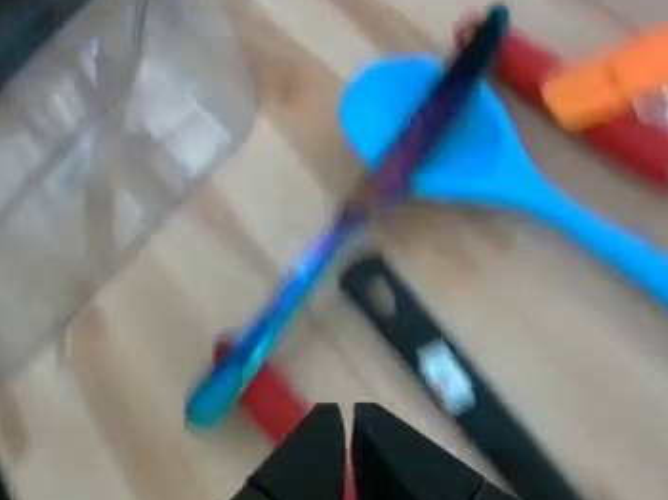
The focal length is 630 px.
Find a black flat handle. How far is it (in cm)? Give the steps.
Position in the image: (459, 403)
Edge pixels: (460, 427), (497, 397)
Apparent size = √((497 - 460)² + (427 - 397)²) = 48 px
Physical size ≈ 1.9 cm
Depth = focal length · physical size / apparent size = 630 · 1.9 / 48 = 24.9 cm
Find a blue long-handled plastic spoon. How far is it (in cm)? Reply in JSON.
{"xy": [609, 231], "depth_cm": 23.4}
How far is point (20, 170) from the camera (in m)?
0.397
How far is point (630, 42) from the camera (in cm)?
25.5
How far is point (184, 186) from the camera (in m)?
0.335
